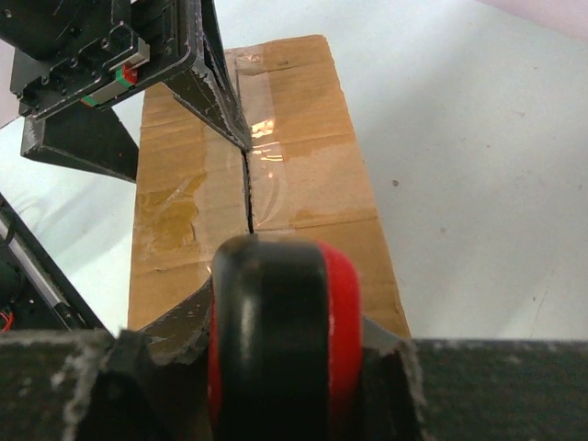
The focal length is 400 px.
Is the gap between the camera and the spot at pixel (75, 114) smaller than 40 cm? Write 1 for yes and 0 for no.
1
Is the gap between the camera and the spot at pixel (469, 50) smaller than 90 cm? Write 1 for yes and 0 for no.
1
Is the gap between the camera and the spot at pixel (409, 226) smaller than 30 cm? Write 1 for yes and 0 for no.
0
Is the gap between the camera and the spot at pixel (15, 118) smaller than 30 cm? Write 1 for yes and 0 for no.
0
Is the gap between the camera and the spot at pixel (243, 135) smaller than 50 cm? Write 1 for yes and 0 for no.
1
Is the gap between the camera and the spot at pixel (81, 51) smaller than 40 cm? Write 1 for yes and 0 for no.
1
